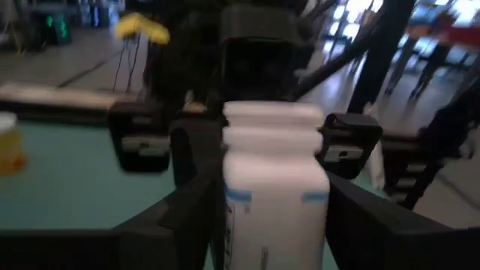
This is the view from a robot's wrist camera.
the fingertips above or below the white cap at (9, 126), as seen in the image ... below
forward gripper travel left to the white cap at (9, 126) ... 0.19 meters
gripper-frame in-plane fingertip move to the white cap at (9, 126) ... left 0.30 meters; down 0.04 meters
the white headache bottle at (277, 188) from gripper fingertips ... 0.04 meters
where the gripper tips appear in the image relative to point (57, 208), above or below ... above
